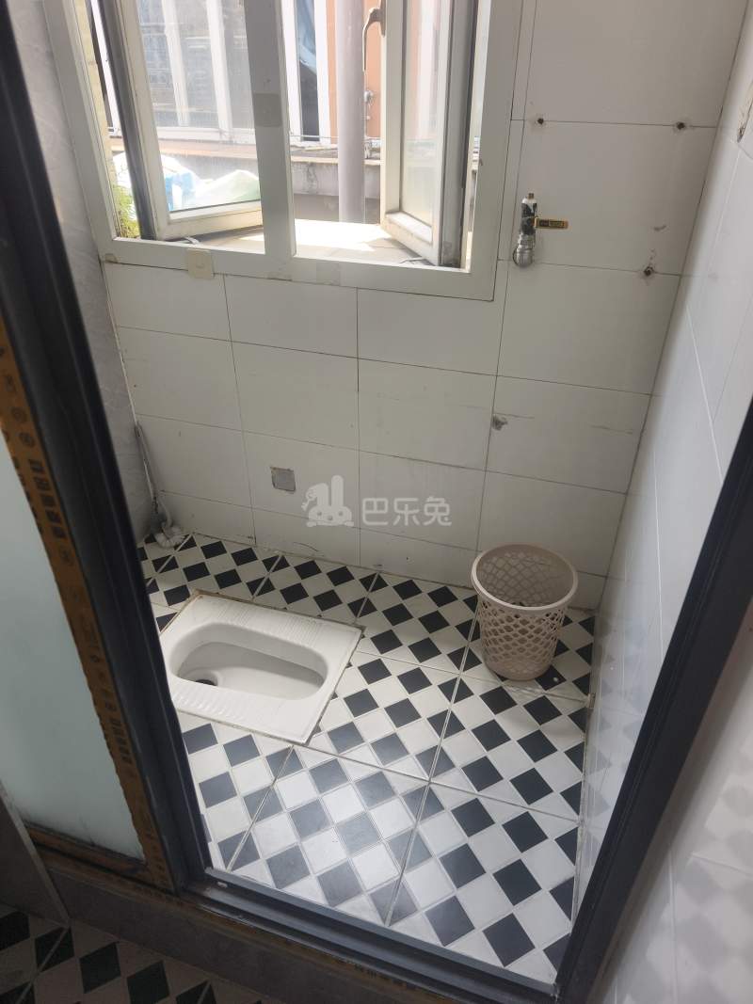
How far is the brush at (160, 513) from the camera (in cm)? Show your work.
Opposite edges: (134, 425), (181, 543)
True size across the line of sight ≈ 37.4 cm
Size in pixels = √((181 - 134)² + (543 - 425)²) = 127 px
Focal length ≈ 670 px
Depth = focal length · true size / size in pixels = 670 · 37.4 / 127 = 197.3 cm
